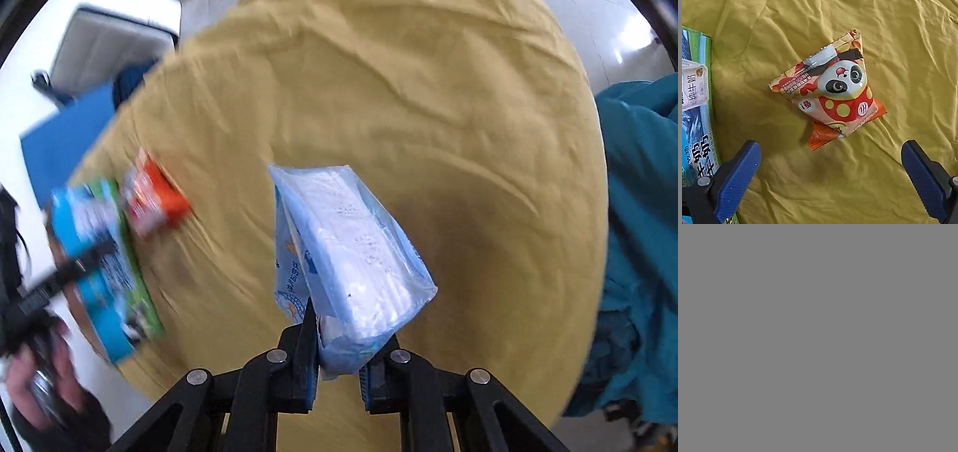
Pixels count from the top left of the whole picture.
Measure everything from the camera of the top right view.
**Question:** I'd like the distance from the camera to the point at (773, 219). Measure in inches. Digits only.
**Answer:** 7.9

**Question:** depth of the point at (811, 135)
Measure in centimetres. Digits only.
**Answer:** 18.2

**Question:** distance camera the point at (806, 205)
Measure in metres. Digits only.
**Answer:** 0.201

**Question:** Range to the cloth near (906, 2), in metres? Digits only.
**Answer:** 0.159

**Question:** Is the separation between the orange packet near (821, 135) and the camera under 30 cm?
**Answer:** Yes.

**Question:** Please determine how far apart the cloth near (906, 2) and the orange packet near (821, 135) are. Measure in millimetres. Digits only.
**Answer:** 160

